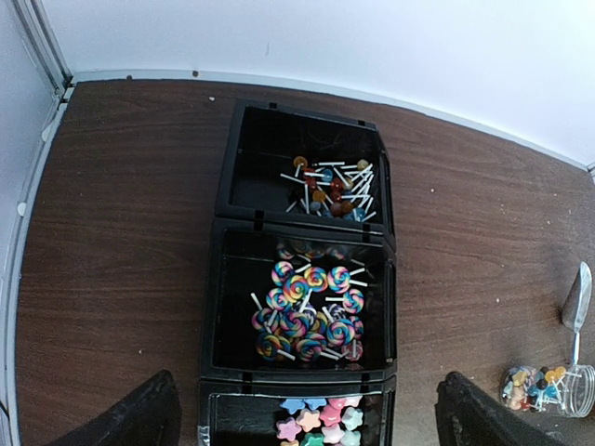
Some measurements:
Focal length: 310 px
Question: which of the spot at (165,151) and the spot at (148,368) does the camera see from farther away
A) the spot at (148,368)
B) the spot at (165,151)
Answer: B)

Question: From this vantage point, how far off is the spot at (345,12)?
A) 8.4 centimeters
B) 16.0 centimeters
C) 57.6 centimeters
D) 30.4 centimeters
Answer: D)

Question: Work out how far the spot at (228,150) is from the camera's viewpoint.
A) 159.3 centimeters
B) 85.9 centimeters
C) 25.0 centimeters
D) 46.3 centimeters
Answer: C)

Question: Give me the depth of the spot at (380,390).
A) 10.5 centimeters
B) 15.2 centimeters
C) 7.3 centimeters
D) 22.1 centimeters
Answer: D)

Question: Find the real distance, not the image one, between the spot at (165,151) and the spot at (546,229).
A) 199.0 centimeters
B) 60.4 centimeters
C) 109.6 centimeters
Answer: B)

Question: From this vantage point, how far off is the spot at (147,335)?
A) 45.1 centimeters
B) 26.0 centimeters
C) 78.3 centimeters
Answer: B)

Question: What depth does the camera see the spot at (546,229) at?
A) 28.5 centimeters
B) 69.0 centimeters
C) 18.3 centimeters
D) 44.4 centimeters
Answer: D)

